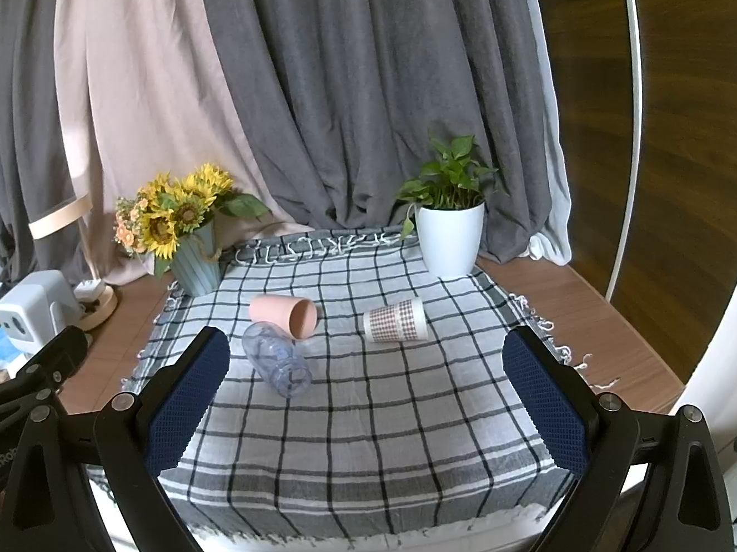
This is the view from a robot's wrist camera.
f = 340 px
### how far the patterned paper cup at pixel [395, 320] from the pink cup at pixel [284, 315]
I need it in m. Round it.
0.18 meters

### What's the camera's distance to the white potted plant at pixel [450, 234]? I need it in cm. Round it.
63 centimeters

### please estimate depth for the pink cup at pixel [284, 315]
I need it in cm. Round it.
53 centimeters

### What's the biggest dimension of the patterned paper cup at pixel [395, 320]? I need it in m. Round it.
0.10 meters

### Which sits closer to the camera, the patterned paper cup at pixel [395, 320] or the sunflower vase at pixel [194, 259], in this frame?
The patterned paper cup

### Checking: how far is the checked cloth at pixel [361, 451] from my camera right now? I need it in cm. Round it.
35 centimeters

